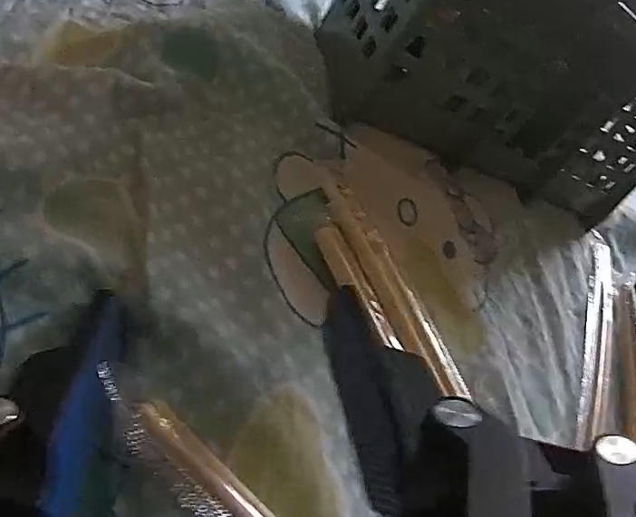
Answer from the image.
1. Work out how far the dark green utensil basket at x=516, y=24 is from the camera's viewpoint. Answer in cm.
17.0 cm
